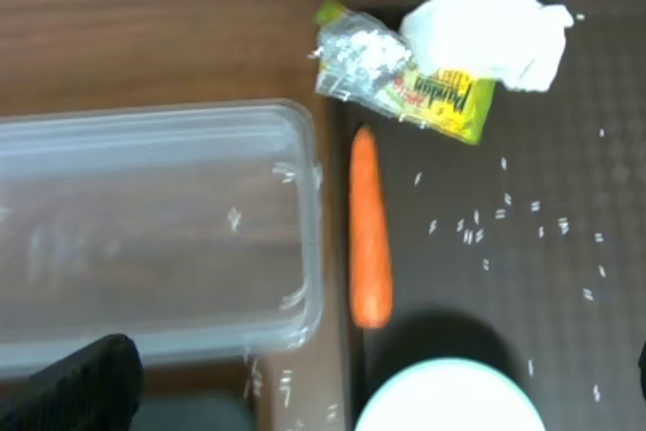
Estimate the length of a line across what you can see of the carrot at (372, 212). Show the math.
True size ≈ 13.3 cm
Endpoints: (372, 134), (372, 327)
Size in the image = 327 - 134 = 193 px
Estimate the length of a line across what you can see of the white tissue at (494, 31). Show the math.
True size ≈ 10.9 cm
Endpoints: (418, 6), (561, 54)
Size in the image = sqrt((561 - 418)^2 + (54 - 6)^2) = 151 px
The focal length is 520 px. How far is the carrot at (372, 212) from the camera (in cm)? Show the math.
Depth = focal length * true size / size in the image = 520 * 13.3 / 193 = 35.8 cm
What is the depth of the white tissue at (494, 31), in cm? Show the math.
Depth = focal length * true size / size in the image = 520 * 10.9 / 151 = 37.5 cm
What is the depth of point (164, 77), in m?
0.40
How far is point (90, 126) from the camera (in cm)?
29.5
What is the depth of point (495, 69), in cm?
37.9
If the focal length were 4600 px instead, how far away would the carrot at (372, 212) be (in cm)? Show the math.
Depth = focal length * true size / size in the image = 4600 * 13.3 / 193 = 317.0 cm
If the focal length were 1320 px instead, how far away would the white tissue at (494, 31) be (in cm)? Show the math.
Depth = focal length * true size / size in the image = 1320 * 10.9 / 151 = 95.3 cm
